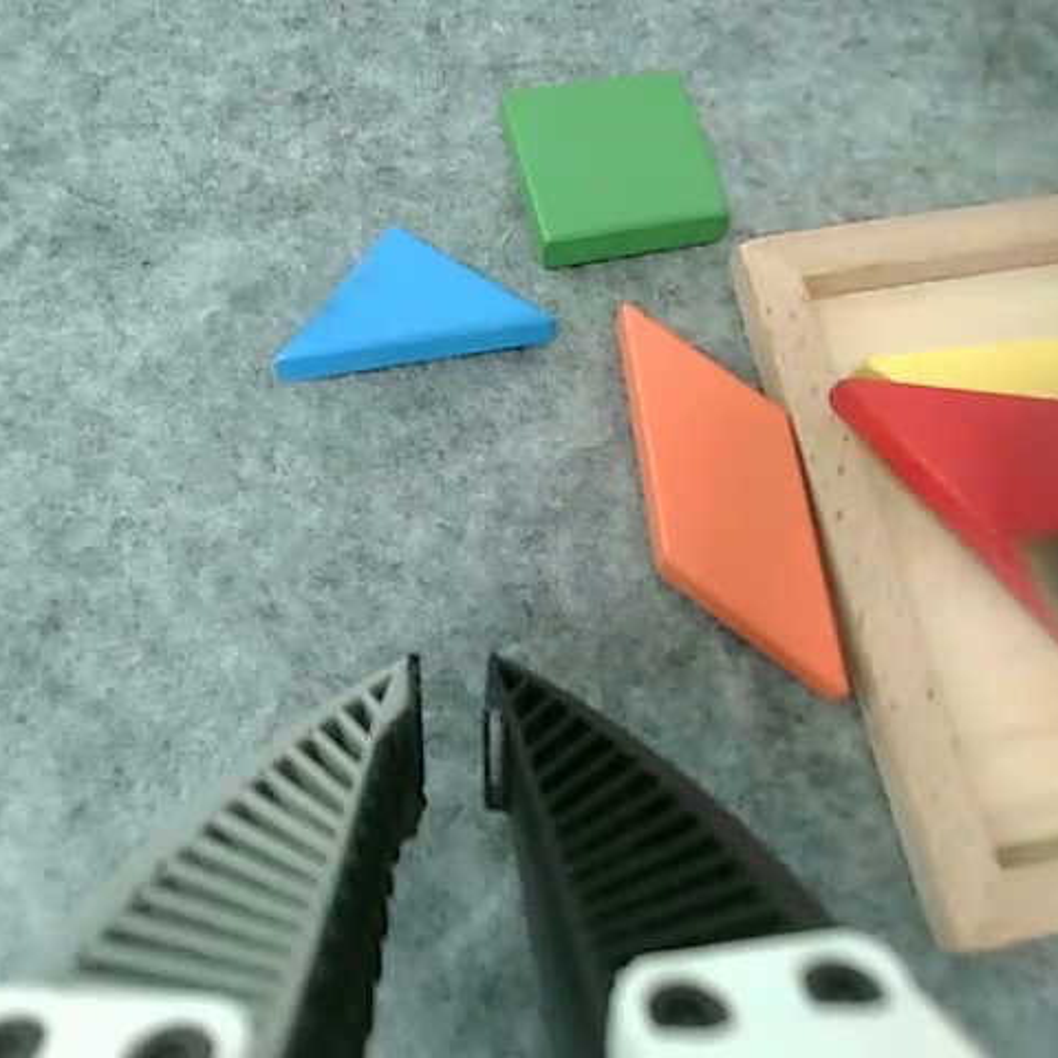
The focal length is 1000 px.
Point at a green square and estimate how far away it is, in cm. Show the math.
Pixel: (616, 166)
Endpoints: (520, 181), (711, 150)
Span in pixels = sqrt((711 - 520)^2 + (181 - 150)^2) = 193 px
Actual span: about 3.5 cm
Depth = focal length * actual span / span in pixels = 1000 * 3.5 / 193 = 18.1 cm
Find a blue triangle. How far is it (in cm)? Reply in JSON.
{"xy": [411, 309], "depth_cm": 16.4}
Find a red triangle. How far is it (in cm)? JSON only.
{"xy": [1001, 463], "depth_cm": 15.2}
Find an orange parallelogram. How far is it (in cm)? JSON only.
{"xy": [735, 499], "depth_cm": 15.5}
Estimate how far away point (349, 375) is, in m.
0.168
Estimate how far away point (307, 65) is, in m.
0.186
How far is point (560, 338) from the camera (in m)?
0.168
